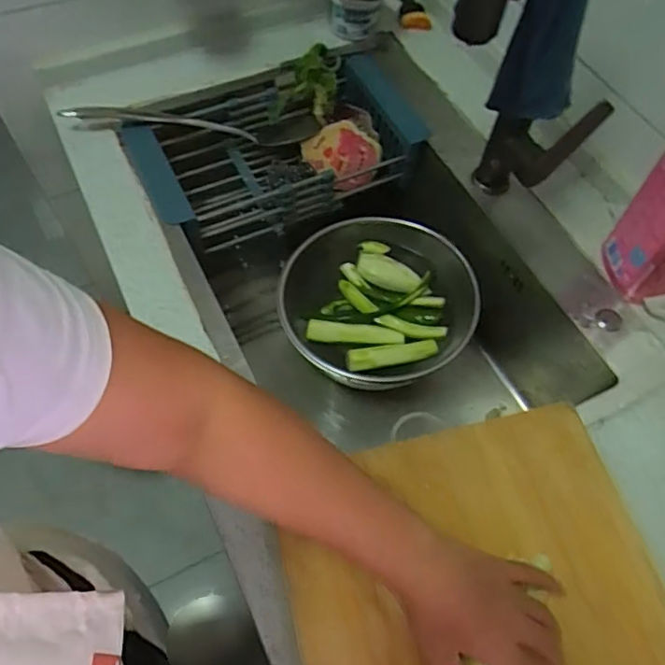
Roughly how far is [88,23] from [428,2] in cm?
55.6

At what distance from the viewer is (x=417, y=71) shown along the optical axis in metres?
0.823

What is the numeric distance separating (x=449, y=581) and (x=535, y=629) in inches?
3.44

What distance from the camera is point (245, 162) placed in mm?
848

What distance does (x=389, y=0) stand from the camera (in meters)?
0.910

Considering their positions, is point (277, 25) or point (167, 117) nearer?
point (167, 117)

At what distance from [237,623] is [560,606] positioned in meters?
0.884

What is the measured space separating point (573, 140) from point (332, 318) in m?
0.353

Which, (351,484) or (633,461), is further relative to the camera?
(633,461)

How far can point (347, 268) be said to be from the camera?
79.7 centimetres

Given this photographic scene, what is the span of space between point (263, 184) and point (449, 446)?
1.591 feet

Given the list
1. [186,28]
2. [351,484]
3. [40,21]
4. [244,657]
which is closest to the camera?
[351,484]

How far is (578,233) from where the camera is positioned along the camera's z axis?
0.736m

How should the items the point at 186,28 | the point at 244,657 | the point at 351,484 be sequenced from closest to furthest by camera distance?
the point at 351,484 < the point at 186,28 < the point at 244,657

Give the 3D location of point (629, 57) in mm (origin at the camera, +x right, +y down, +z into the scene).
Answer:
(374, -345, 711)

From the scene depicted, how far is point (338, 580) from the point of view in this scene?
18.25 inches

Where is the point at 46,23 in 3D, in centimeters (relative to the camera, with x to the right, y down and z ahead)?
(-37.0, -39.9, 73.2)

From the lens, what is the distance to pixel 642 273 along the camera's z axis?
2.060 ft

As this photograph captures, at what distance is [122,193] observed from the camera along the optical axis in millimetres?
699

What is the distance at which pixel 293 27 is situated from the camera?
2.850 feet

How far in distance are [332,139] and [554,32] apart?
40.6cm

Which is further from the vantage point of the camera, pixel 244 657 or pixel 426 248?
pixel 244 657

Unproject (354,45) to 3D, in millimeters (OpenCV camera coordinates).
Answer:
(34, -449, 885)
